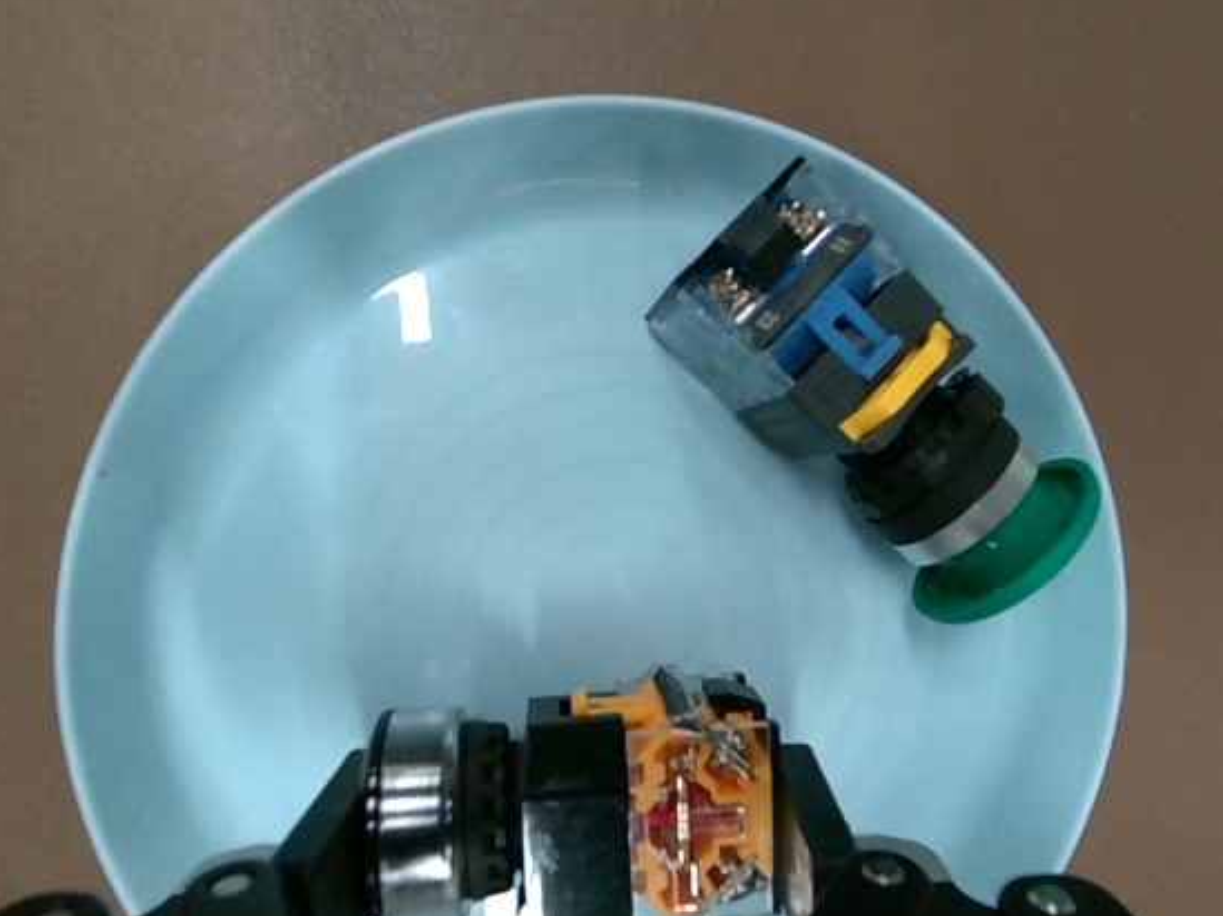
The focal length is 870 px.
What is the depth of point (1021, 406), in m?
0.161
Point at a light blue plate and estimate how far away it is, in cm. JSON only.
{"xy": [366, 469], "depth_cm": 16.0}
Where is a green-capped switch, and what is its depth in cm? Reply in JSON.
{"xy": [867, 391], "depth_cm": 13.8}
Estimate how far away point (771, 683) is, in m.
0.168
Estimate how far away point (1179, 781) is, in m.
0.180
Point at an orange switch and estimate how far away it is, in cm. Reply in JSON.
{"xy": [644, 819], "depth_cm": 13.9}
